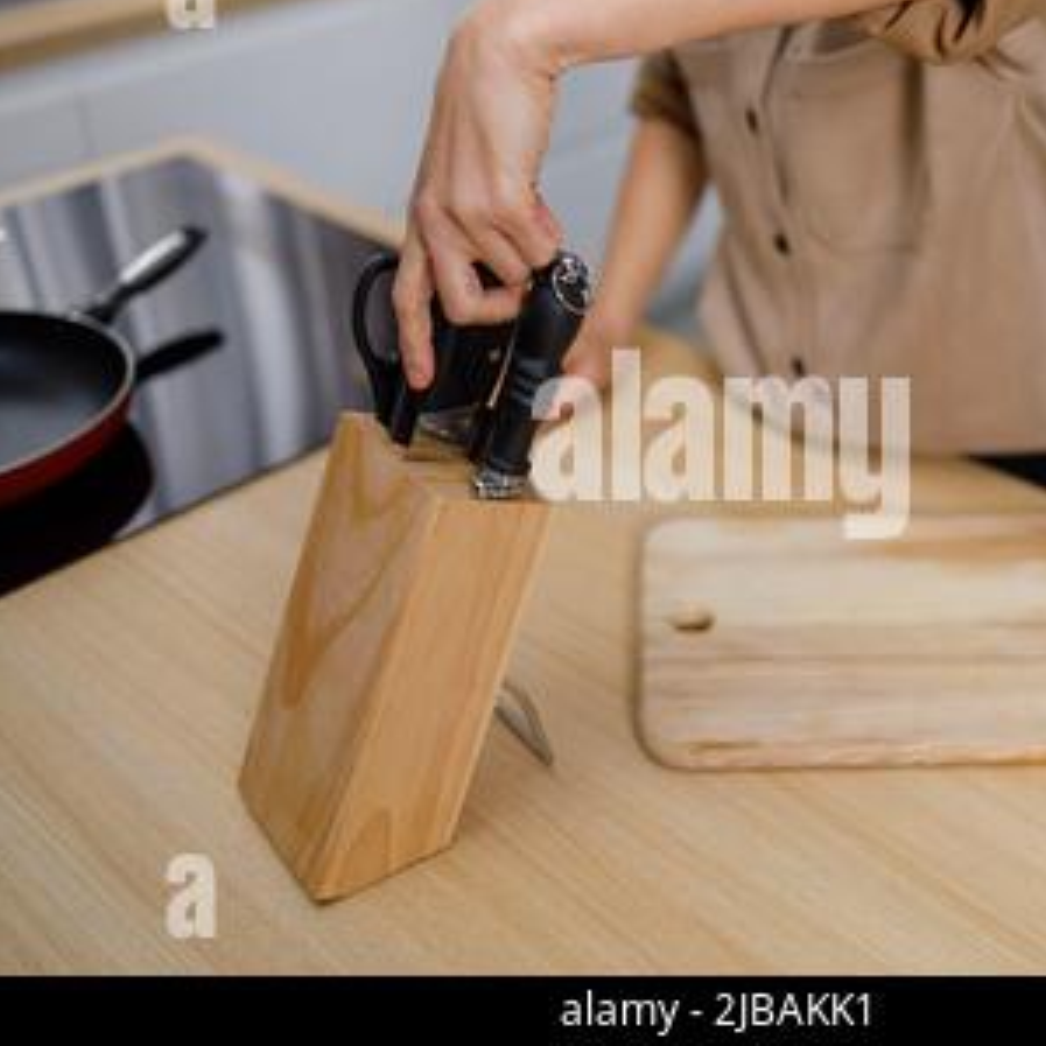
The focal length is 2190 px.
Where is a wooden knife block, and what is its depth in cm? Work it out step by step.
Pixel: (386, 662)
Opposite edges: (327, 897), (435, 460)
Apparent size = √((435 − 327)² + (897 − 460)²) = 450 px
True size ≈ 21.5 cm
Depth = focal length × true size / apparent size = 2190 × 21.5 / 450 = 104.6 cm
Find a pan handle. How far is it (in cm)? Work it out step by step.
Pixel: (145, 271)
Opposite edges: (89, 316), (204, 232)
Apparent size = √((204 − 89)² + (316 − 232)²) = 142 px
True size ≈ 9.6 cm
Depth = focal length × true size / apparent size = 2190 × 9.6 / 142 = 148.1 cm
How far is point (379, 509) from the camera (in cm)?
104.2
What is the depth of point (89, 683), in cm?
116.2
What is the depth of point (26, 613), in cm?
120.7
